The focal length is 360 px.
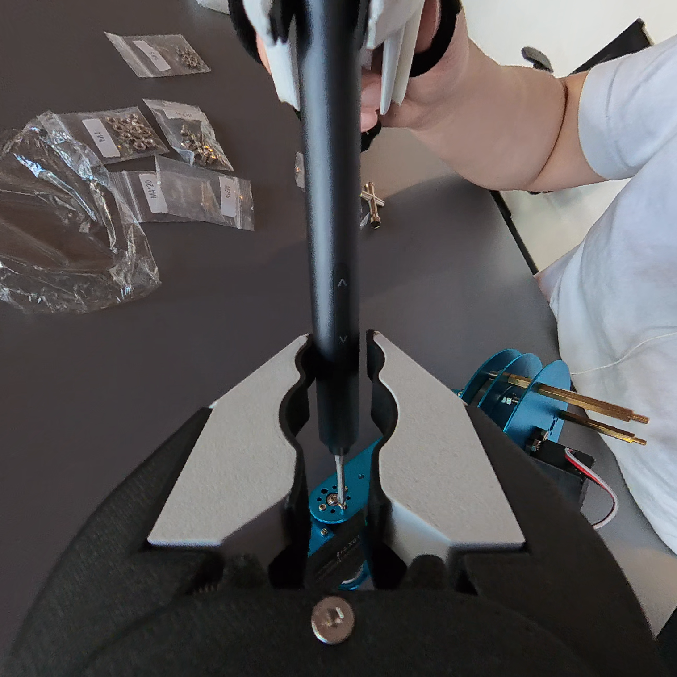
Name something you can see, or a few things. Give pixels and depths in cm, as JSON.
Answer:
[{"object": "small metal cross wrench", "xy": [372, 202], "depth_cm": 33.0}, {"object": "long black electric screwdriver", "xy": [328, 200], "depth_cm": 10.7}, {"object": "dark bench", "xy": [31, 404], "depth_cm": 17.2}, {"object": "black motor block", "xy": [335, 524], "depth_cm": 16.1}]

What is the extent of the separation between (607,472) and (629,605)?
363 mm

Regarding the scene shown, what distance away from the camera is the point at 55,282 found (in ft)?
0.633

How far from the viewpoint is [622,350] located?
0.314m

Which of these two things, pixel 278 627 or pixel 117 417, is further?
pixel 117 417

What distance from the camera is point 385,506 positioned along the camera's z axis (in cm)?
6.8

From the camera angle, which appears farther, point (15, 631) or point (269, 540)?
point (15, 631)

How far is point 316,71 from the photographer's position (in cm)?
9.6

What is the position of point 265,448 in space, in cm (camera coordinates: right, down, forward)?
(-1.7, 2.6, 8.1)

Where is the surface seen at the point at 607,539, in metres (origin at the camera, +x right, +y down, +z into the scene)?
(0.235, 0.178, 0.293)

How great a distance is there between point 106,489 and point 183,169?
0.203m

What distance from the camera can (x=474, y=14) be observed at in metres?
2.382

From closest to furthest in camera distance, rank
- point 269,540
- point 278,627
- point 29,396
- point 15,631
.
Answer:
1. point 278,627
2. point 269,540
3. point 15,631
4. point 29,396

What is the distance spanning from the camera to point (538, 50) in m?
2.004

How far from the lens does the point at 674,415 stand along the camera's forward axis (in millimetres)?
277

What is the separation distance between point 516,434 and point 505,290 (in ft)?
0.740

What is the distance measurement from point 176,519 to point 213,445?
0.019 m

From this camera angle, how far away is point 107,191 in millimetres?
234
